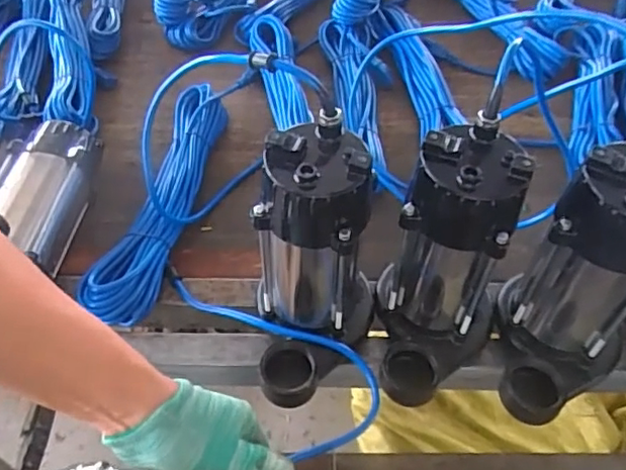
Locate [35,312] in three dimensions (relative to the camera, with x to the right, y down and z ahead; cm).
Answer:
(-18.7, 5.2, 38.8)

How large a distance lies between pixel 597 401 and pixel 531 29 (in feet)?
2.556

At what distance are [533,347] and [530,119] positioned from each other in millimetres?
368

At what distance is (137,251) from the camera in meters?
0.621

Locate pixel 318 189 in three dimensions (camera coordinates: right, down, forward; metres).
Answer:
(0.004, -0.034, 0.432)

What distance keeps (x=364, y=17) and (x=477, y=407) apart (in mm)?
833

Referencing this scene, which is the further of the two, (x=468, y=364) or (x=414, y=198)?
(x=468, y=364)

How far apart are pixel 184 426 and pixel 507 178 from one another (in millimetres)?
303

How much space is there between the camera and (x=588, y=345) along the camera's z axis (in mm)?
552

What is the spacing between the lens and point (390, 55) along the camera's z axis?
0.816 meters

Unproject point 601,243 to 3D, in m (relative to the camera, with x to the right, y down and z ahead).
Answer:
(0.219, 0.005, 0.448)

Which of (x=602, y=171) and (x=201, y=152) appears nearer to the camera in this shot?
(x=602, y=171)

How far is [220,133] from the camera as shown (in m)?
0.774

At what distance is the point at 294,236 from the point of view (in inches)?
18.24

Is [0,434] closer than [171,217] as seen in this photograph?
No

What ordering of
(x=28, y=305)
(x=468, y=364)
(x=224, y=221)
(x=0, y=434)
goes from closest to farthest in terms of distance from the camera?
(x=28, y=305) → (x=468, y=364) → (x=224, y=221) → (x=0, y=434)

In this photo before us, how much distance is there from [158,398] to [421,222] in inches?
9.57

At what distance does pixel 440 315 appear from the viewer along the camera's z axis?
0.584 m

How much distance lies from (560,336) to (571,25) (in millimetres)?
531

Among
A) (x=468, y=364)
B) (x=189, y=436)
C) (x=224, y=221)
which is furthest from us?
(x=224, y=221)

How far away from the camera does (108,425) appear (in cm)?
43.0

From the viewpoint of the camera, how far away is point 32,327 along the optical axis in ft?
1.266

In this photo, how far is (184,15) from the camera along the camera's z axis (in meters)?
0.873
